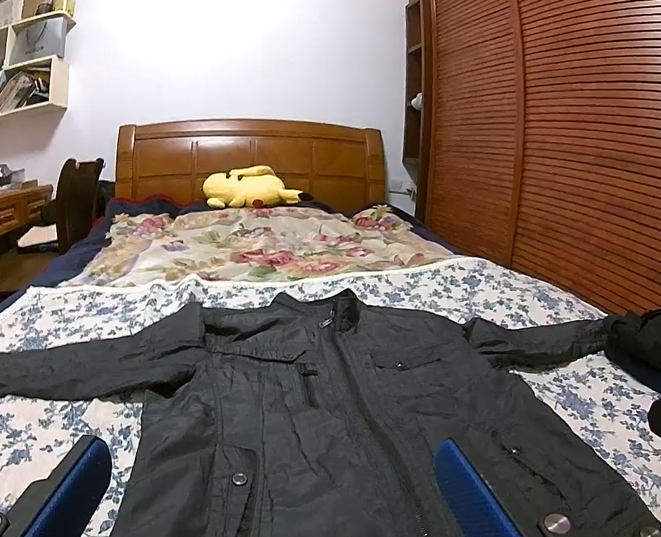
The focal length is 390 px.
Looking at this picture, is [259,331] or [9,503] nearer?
[9,503]

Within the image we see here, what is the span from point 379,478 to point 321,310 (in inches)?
17.66

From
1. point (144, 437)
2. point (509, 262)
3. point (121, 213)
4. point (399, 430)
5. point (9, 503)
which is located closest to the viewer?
point (9, 503)

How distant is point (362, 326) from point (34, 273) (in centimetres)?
118.7

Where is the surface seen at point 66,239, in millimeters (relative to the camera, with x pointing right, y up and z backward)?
(-945, 141, -1189)

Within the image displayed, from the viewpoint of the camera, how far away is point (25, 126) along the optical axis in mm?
1676

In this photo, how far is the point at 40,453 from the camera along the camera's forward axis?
0.301 m

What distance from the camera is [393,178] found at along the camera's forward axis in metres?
2.367

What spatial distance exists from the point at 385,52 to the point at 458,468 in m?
2.541

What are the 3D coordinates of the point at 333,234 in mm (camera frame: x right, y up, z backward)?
(16, 142, -1634)

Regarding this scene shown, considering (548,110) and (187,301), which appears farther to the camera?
(548,110)

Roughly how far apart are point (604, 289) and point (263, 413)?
3.264ft

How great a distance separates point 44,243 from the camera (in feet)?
4.437

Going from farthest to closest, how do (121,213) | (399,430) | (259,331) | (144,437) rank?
(121,213), (259,331), (399,430), (144,437)

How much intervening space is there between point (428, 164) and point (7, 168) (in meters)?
2.378

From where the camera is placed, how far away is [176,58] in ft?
6.163

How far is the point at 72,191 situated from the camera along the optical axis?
119.7cm

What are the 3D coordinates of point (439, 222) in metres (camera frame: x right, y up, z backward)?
(0.532, 0.233, -1.851)

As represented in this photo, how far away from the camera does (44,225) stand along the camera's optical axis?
1588 millimetres

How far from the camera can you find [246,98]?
6.703ft

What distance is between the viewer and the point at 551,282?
1.125 meters

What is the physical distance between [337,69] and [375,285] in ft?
5.622
